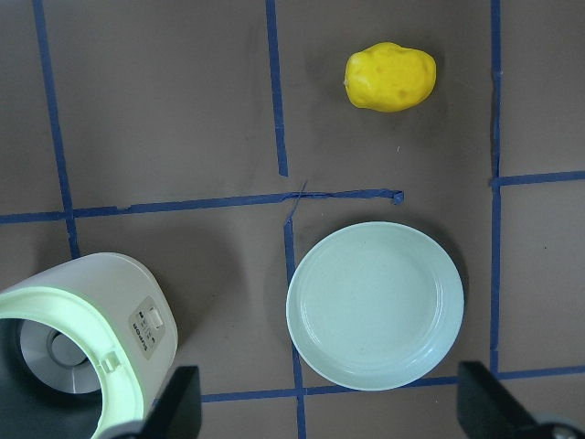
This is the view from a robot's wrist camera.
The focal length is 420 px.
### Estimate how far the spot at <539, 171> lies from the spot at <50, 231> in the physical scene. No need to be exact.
around 22 in

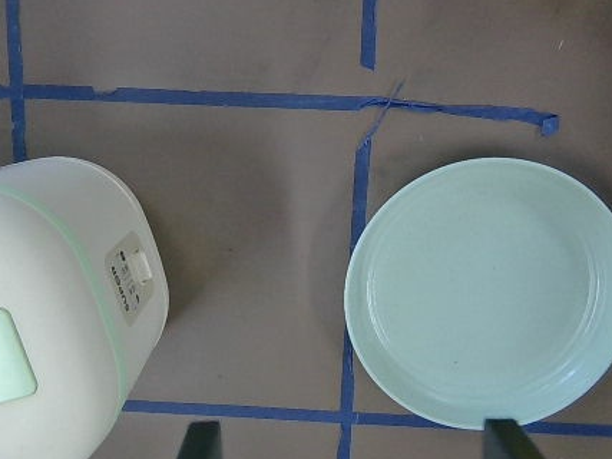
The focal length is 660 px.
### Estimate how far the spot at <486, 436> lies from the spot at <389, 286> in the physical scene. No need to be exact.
around 13 in

